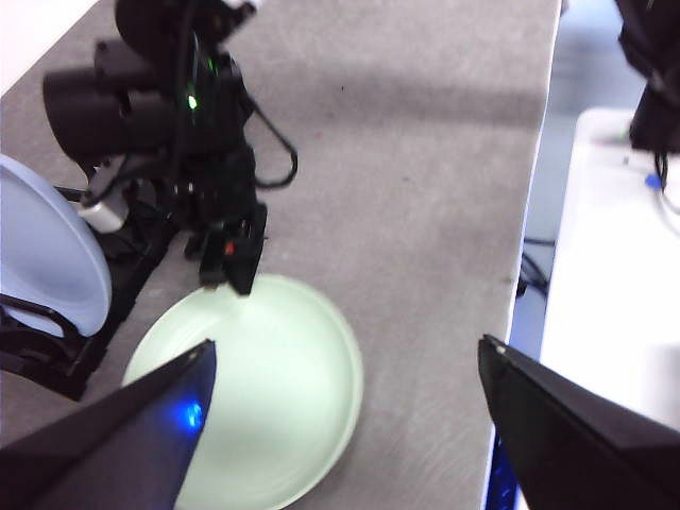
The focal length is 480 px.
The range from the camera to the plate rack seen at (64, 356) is 0.447 m.
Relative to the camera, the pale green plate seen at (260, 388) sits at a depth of 0.421 m.
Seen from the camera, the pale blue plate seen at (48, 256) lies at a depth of 0.442 m.
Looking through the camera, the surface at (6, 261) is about 0.465 m away.
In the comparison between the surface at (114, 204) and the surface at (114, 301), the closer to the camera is the surface at (114, 204).
